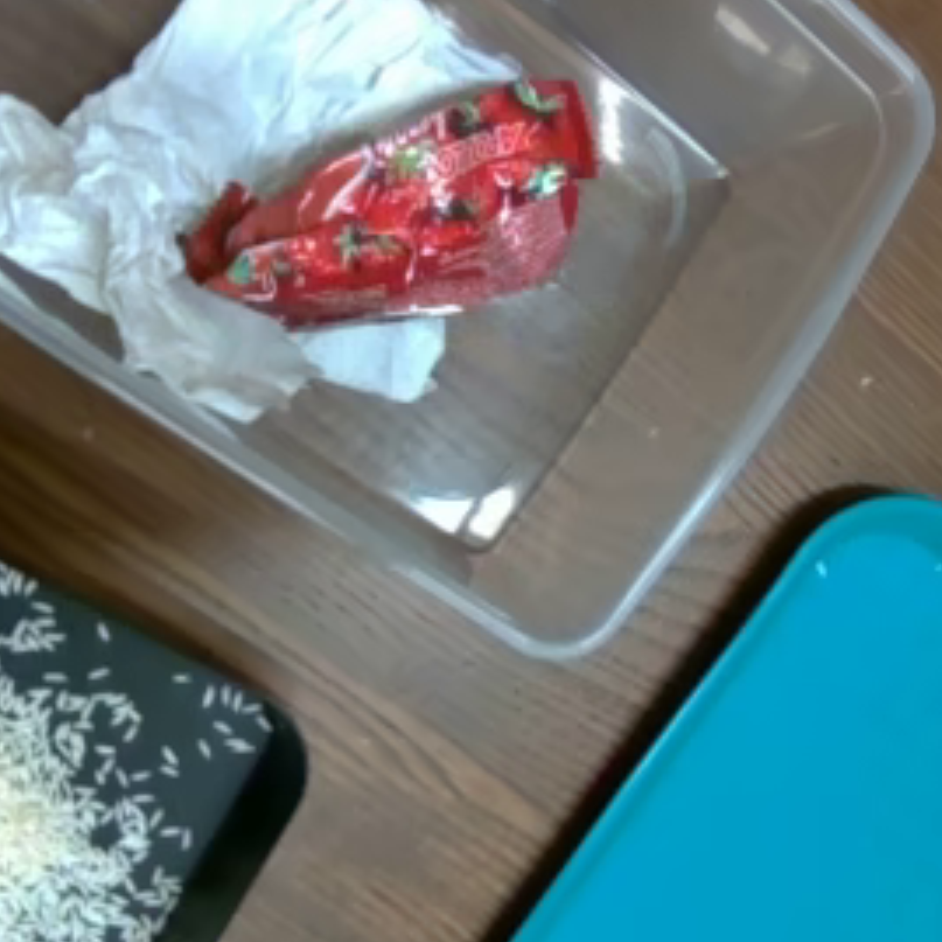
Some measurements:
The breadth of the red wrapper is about 5 cm.
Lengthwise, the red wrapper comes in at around 11 cm.
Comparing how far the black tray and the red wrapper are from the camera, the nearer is the red wrapper.
